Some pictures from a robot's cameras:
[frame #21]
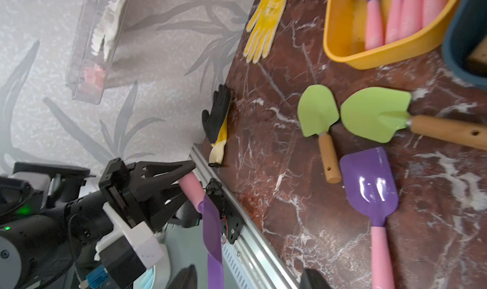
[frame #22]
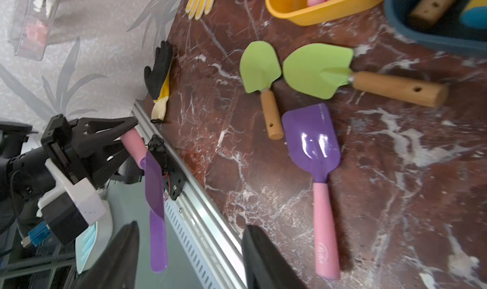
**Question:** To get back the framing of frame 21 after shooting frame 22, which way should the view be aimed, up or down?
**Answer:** up

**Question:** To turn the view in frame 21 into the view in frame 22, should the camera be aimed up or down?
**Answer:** down

